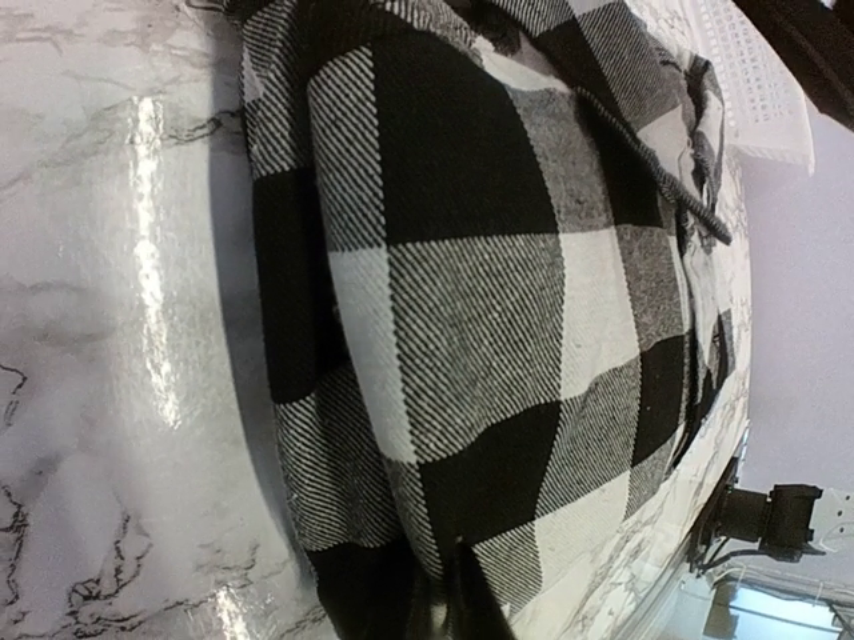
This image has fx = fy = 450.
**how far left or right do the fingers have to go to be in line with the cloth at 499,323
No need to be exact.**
1 centimeter right

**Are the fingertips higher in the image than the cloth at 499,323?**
no

